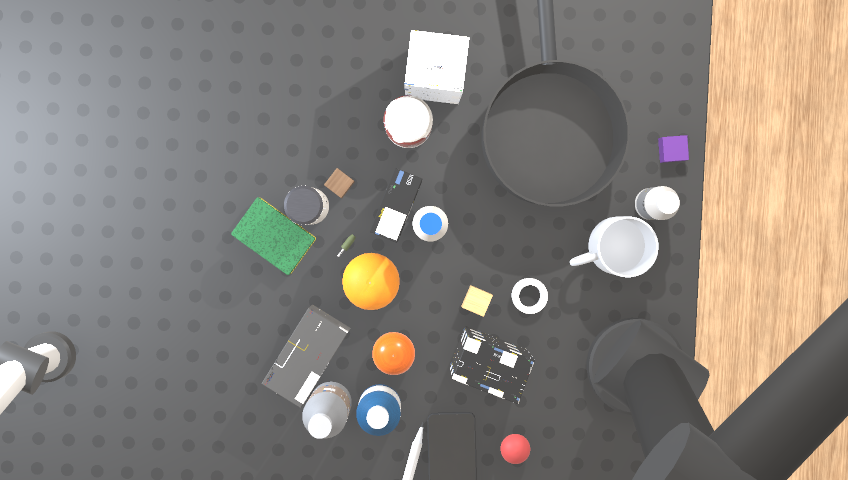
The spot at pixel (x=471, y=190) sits 1.93 meters from the camera.
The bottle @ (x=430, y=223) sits 1.79 meters from the camera.
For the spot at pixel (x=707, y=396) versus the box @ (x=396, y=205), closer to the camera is the box @ (x=396, y=205).
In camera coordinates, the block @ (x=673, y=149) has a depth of 1.90 meters.
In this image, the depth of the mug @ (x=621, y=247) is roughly 1.93 meters.
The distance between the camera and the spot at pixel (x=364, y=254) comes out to 1.89 meters.
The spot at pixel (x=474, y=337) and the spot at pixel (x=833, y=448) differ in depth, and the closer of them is the spot at pixel (x=474, y=337).
